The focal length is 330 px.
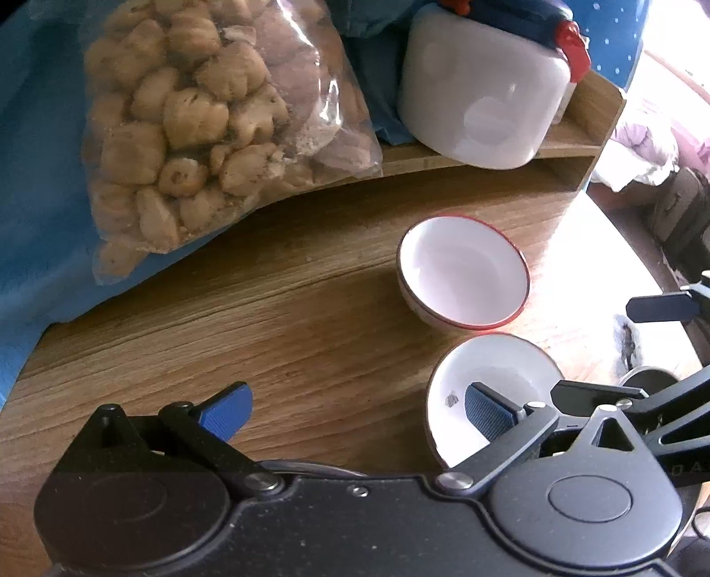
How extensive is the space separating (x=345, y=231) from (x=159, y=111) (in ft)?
0.562

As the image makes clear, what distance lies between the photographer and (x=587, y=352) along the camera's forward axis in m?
0.210

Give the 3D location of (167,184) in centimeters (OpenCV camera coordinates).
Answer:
(-8.2, -5.2, 11.9)

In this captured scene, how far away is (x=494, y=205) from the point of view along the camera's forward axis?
0.930 ft

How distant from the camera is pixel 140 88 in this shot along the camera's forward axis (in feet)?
0.304

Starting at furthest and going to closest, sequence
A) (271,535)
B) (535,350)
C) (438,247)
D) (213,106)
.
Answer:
(438,247) > (535,350) > (213,106) > (271,535)

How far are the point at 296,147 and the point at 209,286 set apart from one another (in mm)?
135

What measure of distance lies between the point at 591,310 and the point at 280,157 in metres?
0.259

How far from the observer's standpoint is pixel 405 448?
0.175 metres

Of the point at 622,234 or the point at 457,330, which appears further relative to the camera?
the point at 622,234

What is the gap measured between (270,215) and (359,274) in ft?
0.304

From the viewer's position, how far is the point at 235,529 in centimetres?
4.4

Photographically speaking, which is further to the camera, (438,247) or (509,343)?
(438,247)

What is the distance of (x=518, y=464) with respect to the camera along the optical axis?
0.063 metres

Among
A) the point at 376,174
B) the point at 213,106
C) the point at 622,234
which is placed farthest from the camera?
the point at 622,234

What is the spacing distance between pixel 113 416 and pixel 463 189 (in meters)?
0.311

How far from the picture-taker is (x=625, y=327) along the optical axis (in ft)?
0.728

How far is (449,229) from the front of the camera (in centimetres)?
21.8

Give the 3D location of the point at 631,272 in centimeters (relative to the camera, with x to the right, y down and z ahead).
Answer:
(28.2, -3.4, 25.5)

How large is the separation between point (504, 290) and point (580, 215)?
185 mm

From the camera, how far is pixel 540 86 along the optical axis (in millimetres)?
139

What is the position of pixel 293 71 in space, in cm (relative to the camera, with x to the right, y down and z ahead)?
(-2.9, -10.1, 11.6)

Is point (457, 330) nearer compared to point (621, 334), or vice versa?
point (457, 330)
